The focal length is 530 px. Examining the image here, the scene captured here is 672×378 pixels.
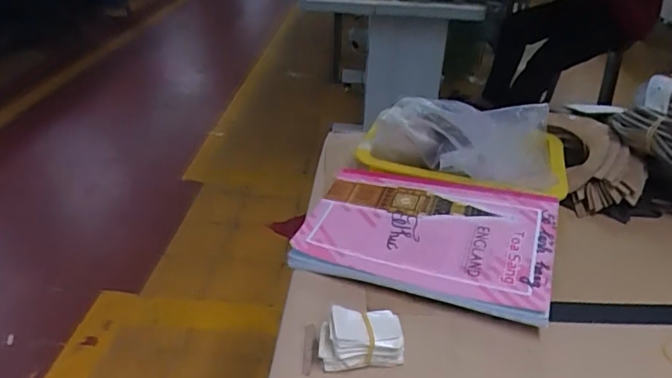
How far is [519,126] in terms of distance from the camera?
57.9cm

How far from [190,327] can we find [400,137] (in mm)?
969

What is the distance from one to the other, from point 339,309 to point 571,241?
29.1 cm

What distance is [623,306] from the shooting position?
0.51 m

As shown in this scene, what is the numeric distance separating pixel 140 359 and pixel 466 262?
1.07 metres

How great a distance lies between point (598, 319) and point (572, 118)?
321 millimetres

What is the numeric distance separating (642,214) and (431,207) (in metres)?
0.28

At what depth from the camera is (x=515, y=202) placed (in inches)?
22.25

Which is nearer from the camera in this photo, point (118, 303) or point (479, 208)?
point (479, 208)

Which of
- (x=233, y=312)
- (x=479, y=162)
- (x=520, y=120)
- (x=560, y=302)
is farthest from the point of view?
(x=233, y=312)

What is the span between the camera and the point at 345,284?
51.6cm

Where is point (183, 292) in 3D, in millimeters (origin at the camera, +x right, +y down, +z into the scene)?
(-439, 297, 1532)

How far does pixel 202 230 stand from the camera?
168.7cm

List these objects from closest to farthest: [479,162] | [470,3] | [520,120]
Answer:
[520,120], [479,162], [470,3]

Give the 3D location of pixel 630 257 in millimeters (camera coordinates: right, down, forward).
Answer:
(315, 73, 568)

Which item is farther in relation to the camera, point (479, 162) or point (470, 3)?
point (470, 3)

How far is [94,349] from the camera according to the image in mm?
1318

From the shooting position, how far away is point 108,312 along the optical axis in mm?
1392

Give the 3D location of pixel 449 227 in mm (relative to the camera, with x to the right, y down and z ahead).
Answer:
(118, 40, 551)

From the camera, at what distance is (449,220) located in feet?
1.84

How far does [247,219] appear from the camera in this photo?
1.72m

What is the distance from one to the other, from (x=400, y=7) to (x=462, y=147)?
1068 millimetres

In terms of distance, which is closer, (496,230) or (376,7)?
(496,230)
